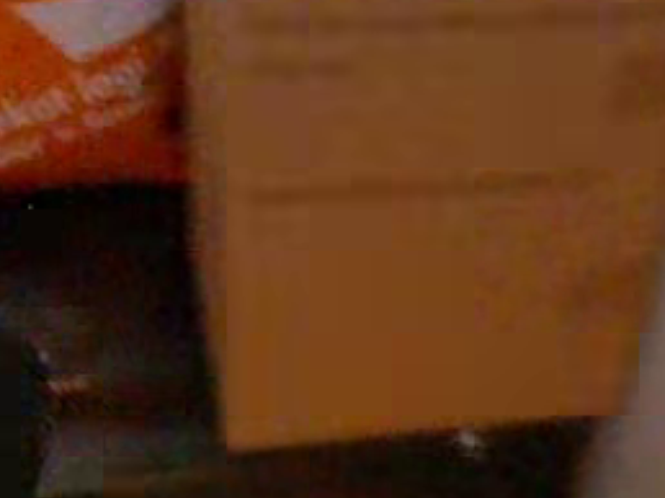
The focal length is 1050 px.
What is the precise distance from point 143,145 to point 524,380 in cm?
25.2

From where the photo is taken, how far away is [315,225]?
0.365 m

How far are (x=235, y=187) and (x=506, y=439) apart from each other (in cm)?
17.7

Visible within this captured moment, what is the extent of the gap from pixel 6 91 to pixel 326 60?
0.832 feet

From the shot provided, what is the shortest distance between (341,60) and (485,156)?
6.4 cm

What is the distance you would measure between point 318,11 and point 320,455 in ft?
0.628

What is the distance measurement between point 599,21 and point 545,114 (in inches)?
1.37

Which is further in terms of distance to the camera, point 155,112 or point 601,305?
point 155,112

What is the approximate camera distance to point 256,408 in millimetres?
408

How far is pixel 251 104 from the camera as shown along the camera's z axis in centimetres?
33.6

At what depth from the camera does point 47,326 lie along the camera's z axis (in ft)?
1.618

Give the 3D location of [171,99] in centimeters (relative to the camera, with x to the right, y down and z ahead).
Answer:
(-8.7, -7.9, 55.1)

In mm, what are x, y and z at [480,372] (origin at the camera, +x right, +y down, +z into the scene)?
(59, 50, 417)

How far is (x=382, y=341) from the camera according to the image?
0.400m

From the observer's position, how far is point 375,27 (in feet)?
1.066

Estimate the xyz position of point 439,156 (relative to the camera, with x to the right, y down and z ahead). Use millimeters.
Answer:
(36, -32, 356)

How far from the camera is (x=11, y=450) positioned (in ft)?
0.291

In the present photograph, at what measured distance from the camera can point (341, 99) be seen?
337mm

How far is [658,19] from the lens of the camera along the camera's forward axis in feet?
1.116

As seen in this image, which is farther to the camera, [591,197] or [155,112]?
[155,112]
